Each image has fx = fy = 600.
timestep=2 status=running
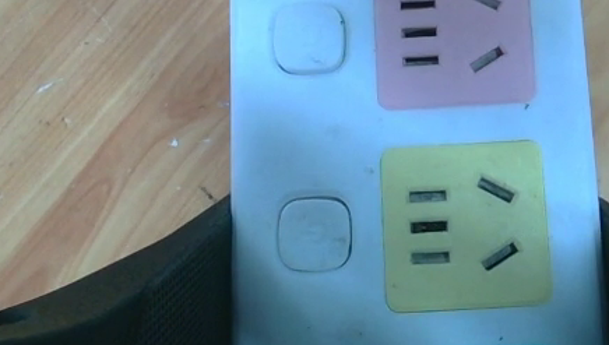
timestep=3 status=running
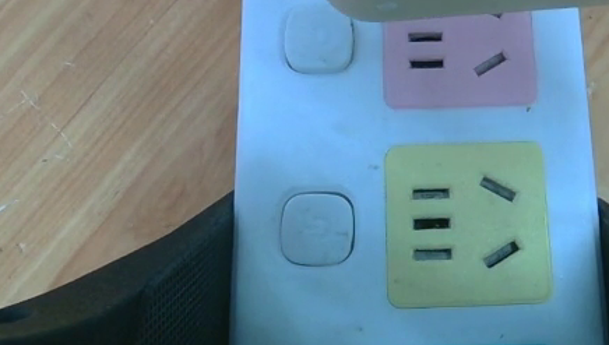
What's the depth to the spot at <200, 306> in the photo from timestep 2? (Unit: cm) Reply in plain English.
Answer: The camera is separated from the spot at <200, 306> in the photo from timestep 2 by 11.5 cm.
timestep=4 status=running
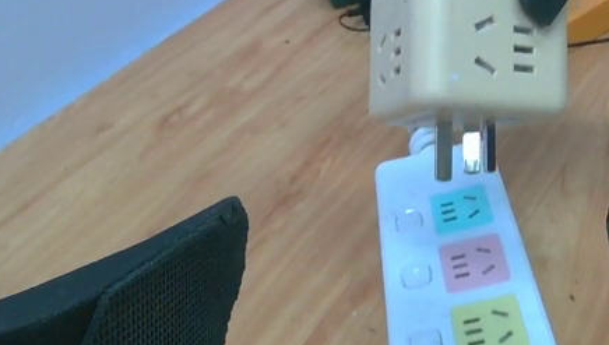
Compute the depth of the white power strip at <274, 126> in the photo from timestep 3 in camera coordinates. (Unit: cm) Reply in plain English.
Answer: The estimated depth of the white power strip at <274, 126> in the photo from timestep 3 from the camera is 13.3 cm.
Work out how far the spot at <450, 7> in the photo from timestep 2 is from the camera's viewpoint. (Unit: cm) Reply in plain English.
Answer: Seen from the camera, the spot at <450, 7> in the photo from timestep 2 lies at a depth of 12.5 cm.
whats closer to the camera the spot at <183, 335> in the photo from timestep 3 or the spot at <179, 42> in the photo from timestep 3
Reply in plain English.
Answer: In the comparison between the spot at <183, 335> in the photo from timestep 3 and the spot at <179, 42> in the photo from timestep 3, the closer to the camera is the spot at <183, 335> in the photo from timestep 3.
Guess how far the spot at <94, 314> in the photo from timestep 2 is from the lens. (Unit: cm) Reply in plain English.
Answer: Relative to the camera, the spot at <94, 314> in the photo from timestep 2 sits at a depth of 8.6 cm.
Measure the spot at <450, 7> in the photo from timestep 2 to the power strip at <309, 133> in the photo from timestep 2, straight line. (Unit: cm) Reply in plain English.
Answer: Going straight from the spot at <450, 7> in the photo from timestep 2 to the power strip at <309, 133> in the photo from timestep 2 covers 4.1 cm.
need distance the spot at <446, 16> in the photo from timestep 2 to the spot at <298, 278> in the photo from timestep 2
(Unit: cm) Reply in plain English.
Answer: The spot at <446, 16> in the photo from timestep 2 and the spot at <298, 278> in the photo from timestep 2 sit about 6.3 cm from each other.
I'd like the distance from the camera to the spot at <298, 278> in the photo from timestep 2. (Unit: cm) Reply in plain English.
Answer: The scene depth at the spot at <298, 278> in the photo from timestep 2 is 12.7 cm.
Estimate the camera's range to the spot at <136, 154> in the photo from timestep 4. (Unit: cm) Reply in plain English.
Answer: The distance between the camera and the spot at <136, 154> in the photo from timestep 4 comes out to 56.9 cm.
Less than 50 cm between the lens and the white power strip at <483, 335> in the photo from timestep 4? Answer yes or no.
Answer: yes
